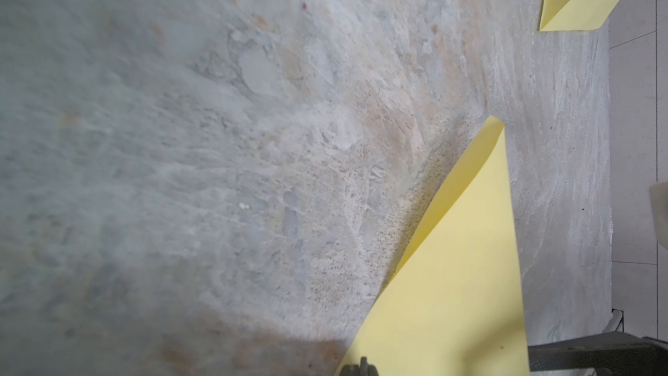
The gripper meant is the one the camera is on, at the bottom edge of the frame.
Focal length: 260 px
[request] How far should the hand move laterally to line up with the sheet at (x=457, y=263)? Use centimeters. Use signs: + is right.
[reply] 4.2
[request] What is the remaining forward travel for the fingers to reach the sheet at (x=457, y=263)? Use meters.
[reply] 0.034
